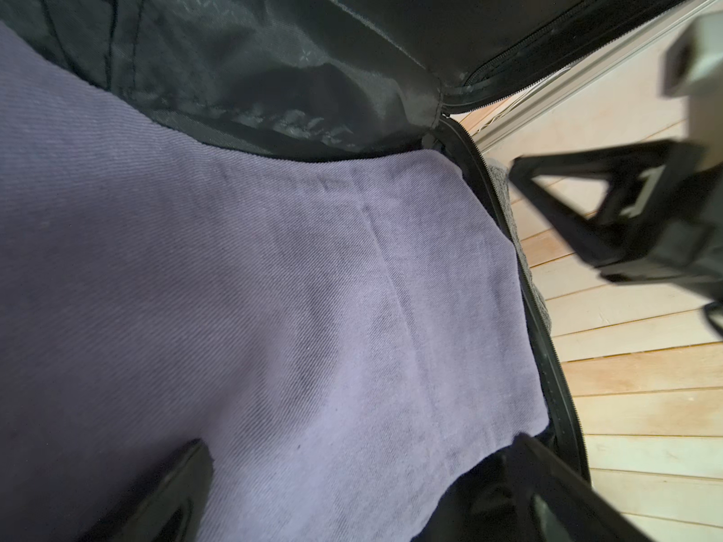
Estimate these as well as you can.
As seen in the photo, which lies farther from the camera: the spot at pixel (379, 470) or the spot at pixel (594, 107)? spot at pixel (594, 107)
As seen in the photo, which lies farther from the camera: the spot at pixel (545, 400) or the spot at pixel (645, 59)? spot at pixel (645, 59)
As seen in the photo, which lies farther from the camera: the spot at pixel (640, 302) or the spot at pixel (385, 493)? spot at pixel (640, 302)
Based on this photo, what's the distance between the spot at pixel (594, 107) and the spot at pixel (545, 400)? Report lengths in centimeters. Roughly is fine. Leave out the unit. 49
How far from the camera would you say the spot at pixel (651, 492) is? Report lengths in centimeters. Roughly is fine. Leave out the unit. 54
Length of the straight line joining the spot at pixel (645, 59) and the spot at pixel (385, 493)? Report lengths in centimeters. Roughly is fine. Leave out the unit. 66
